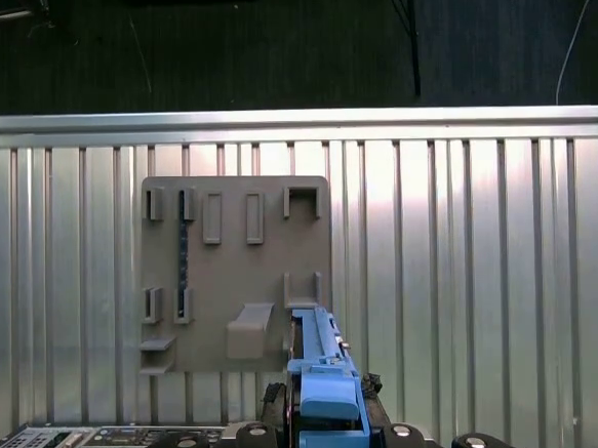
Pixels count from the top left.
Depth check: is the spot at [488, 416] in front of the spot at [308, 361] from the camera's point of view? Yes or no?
No
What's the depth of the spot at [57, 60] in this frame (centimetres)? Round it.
Approximately 125 centimetres
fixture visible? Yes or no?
Yes
